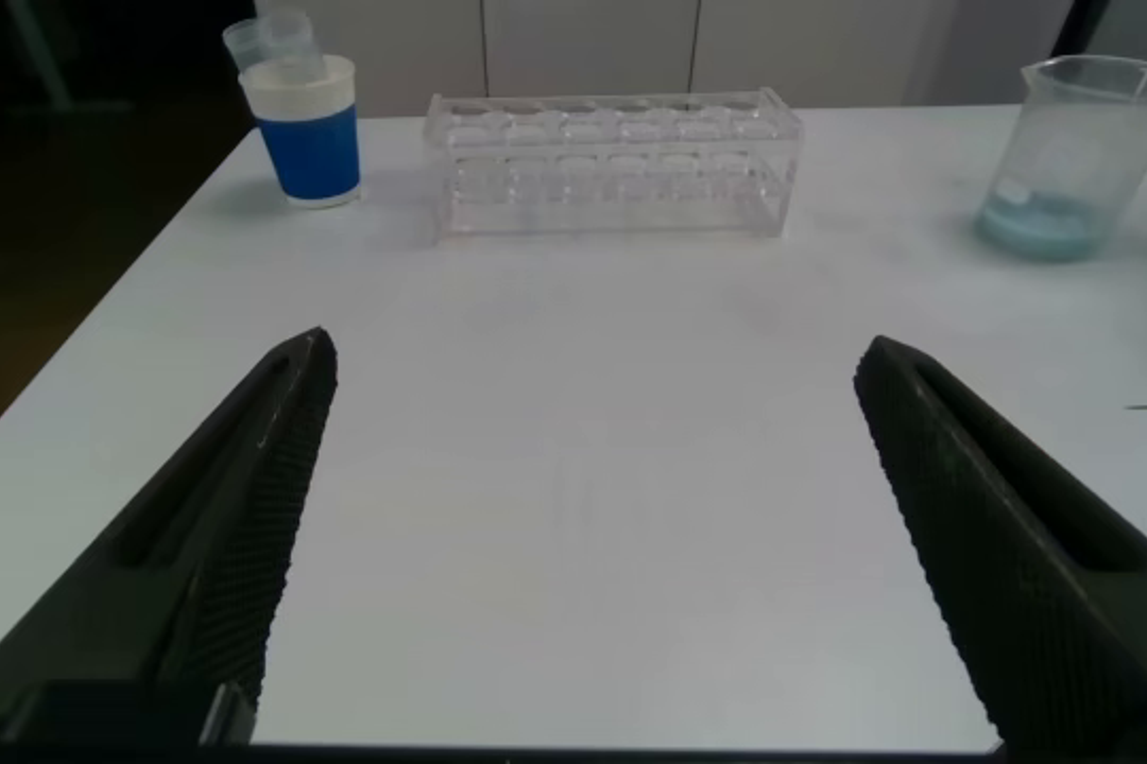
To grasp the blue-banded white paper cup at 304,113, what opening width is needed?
2.5 inches wide.
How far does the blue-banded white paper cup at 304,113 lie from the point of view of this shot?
It's about 18.0 inches away.
